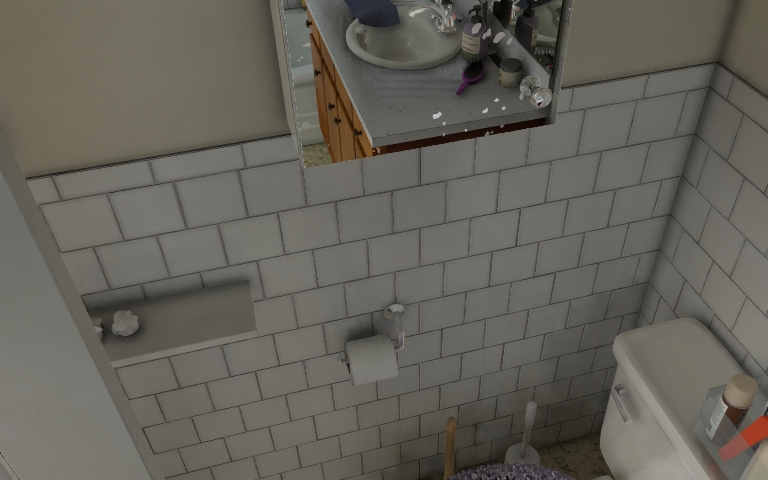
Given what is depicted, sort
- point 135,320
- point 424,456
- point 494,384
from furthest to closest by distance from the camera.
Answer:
point 424,456, point 494,384, point 135,320

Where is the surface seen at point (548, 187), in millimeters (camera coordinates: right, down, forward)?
(336, -107, 1402)

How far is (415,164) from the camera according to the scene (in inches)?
50.25

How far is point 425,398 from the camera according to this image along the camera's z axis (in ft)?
5.78

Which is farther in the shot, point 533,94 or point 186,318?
point 186,318

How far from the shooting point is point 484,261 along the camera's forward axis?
58.75 inches

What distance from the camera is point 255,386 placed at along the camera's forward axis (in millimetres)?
1559

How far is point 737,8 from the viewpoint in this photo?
1240 millimetres

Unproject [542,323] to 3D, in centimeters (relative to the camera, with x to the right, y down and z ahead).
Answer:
(38.9, 20.5, 168.7)

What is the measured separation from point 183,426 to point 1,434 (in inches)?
39.68

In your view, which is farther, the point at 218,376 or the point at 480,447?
the point at 480,447

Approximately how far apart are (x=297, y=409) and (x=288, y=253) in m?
0.49

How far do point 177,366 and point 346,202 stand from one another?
1.718 feet

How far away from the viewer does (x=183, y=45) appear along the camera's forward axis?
1.03 meters

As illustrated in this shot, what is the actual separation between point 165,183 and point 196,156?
7.4cm

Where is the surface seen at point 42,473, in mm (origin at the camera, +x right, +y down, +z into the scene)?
(-330, 226, 664)

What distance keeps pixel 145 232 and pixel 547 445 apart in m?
1.41

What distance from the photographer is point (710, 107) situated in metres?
1.35

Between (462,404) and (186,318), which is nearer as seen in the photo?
(186,318)

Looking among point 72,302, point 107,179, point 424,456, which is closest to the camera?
point 72,302

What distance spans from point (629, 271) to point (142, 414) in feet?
3.84

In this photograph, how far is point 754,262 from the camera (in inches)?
51.77

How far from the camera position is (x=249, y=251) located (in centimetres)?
130.6
